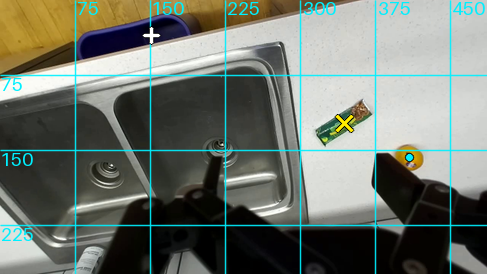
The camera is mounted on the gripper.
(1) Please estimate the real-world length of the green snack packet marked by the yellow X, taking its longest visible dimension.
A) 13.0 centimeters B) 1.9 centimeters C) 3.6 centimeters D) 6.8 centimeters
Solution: A
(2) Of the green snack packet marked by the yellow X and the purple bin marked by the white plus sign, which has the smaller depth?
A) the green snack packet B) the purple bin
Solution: A
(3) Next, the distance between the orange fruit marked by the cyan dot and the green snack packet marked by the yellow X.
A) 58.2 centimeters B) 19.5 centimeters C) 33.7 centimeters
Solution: B
